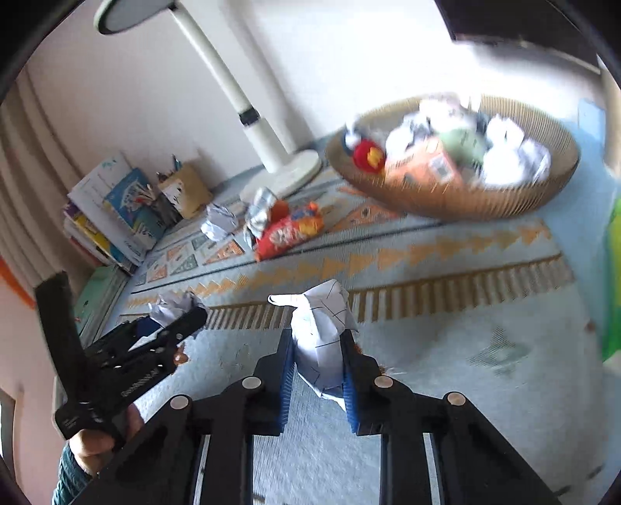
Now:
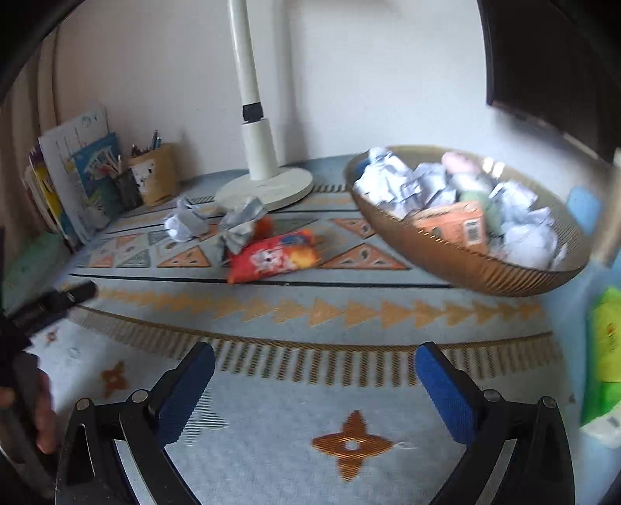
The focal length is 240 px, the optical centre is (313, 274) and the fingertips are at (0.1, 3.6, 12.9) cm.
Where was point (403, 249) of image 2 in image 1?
[389, 200]
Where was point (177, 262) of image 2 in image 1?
[218, 257]
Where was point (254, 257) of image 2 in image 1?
[272, 237]
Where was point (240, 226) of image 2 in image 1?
[259, 215]
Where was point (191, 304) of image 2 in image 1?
[233, 285]
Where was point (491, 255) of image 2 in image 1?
[467, 185]
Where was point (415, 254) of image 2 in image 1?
[400, 202]
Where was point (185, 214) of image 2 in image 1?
[216, 217]
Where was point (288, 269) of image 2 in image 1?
[300, 240]
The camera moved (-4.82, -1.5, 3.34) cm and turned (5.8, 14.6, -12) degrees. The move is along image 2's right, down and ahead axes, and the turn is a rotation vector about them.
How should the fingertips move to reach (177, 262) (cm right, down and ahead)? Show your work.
In image 1: (218, 257)
Lens distortion: too large to triangulate
Depth by eye ≈ 25.2 cm
Right of the camera ≈ -16.1 cm
Down from the camera ≈ -1.4 cm
Offset = (right, down, depth) − fingertips = (-16.1, -1.4, 25.2) − (0.1, 3.6, 12.9) = (-16.2, -5.0, 12.3) cm
Between the fingers? no
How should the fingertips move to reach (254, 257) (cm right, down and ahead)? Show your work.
In image 1: (272, 237)
Lens distortion: small
With the camera's turn undone = (272, 237) rotated by (-5.8, -14.6, 12) degrees = (213, 245)
Disparity in x = 213 − 254 = -41 px
Pixels from centre = 213 − 313 = -100 px
Depth = (focal length × move right − pixels from centre × move ahead) ÷ disparity = (240 × (-4.82) − (-100) × 3.34) ÷ (-41) = (-1156.8 − (-334)) ÷ (-41) = -822.8 ÷ (-41) = 20.1 cm
Right of the camera = (x − centre x) × depth ÷ focal length = (254 − 313) × 20.1 ÷ 240 = -4.9 cm
Down from the camera = (y − centre y) × depth ÷ focal length = (257 − 274) × 20.1 ÷ 240 = -1.4 cm
Offset = (right, down, depth) − fingertips = (-4.9, -1.4, 20.1) − (0.1, 3.6, 12.9) = (-5.0, -5.0, 7.2) cm
Between the fingers? no
